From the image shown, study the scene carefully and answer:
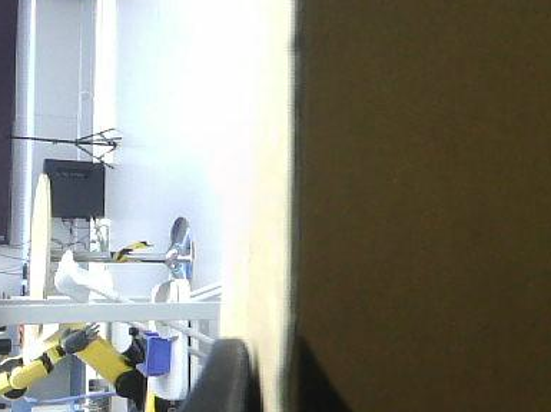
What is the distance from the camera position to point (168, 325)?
242.0cm

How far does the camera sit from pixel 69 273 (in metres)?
2.278

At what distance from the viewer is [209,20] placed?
345.8cm

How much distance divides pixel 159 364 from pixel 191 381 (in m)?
0.154

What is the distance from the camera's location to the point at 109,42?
546.0 centimetres

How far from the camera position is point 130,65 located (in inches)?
192.21

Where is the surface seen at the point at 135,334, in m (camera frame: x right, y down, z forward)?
(-0.721, 0.659, 3.620)

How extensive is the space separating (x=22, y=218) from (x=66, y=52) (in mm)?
1327

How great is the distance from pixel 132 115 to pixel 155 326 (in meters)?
2.579

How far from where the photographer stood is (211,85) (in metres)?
3.417

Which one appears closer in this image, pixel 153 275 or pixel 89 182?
pixel 153 275

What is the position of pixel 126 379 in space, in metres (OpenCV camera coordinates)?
(-0.748, 0.876, 3.546)

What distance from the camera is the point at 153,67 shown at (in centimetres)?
438.1

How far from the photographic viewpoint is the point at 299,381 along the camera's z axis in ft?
0.320

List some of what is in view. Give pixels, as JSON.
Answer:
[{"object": "brown board", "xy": [490, 183]}]

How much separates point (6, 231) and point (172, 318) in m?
3.843
